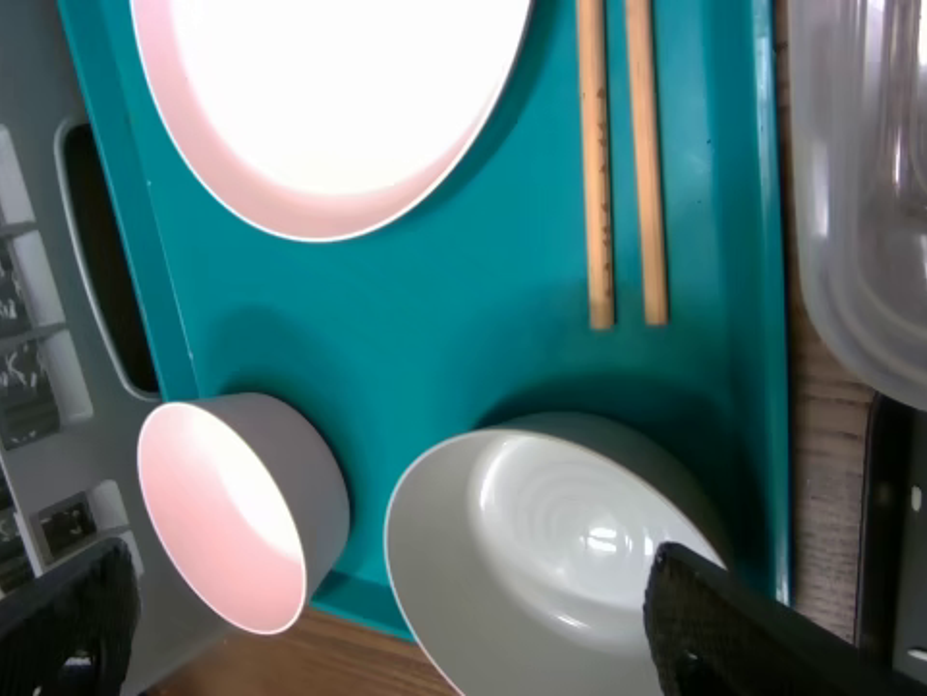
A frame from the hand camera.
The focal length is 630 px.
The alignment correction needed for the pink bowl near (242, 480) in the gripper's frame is 8.3cm left and 14.4cm down.
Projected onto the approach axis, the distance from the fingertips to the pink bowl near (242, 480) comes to 21.6cm.
